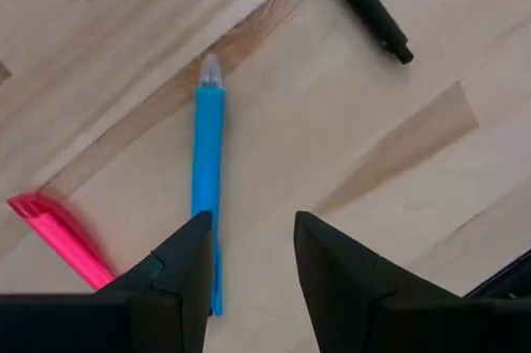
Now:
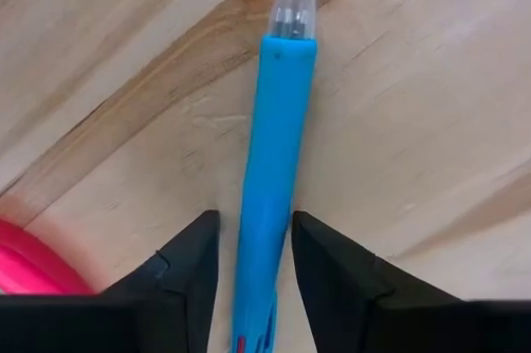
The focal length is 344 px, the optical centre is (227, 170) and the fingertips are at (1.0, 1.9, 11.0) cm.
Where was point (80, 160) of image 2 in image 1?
[96, 161]
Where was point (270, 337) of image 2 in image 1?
[218, 281]
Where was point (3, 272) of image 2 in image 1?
[47, 228]
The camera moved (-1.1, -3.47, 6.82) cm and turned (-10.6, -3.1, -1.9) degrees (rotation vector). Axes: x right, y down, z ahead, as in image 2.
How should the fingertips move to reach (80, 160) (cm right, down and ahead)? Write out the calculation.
Match in image 1: (96, 161)
Lens distortion: small
Without the rotation = (96, 161) rotated by (10.6, 3.1, 1.9) degrees = (116, 93)
Disparity in y = 93 - 160 = -67 px
Pixels from centre = 93 - 170 = -77 px
Depth = (focal length · move down - pixels from centre · move ahead) / disparity = (344 · (-3.47) - (-77) · 6.82) / (-67) = (-1193.68 - (-525.14)) / (-67) = -668.54 / (-67) = 10.0 cm
Right of the camera = (x - centre x) · depth / focal length = (80 - 227) · 10.0 / 344 = -4.3 cm
Down from the camera = (y - centre y) · depth / focal length = (160 - 170) · 10.0 / 344 = -0.3 cm
From the fingertips = (right, down, depth) - fingertips = (-4.3, -0.3, 10.0) - (1.0, 1.9, 11.0) = (-5.3, -2.2, -1.0) cm
Between the fingers? no
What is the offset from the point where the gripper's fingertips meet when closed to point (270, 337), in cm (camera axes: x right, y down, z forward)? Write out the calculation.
Match in image 1: (218, 281)
Lens distortion: small
Without the rotation = (218, 281) rotated by (10.6, 3.1, 1.9) degrees = (234, 214)
Disparity in y = 214 - 337 = -123 px
Pixels from centre = 214 - 170 = 44 px
Depth = (focal length · move down - pixels from centre · move ahead) / disparity = (344 · (-3.47) - 44 · 6.82) / (-123) = (-1193.68 - 300.08) / (-123) = -1493.76 / (-123) = 12.1 cm
Right of the camera = (x - centre x) · depth / focal length = (270 - 227) · 12.1 / 344 = 1.5 cm
Down from the camera = (y - centre y) · depth / focal length = (337 - 170) · 12.1 / 344 = 5.9 cm
From the fingertips = (right, down, depth) - fingertips = (1.5, 5.9, 12.1) - (1.0, 1.9, 11.0) = (0.5, 4.0, 1.1) cm
Between the fingers? no
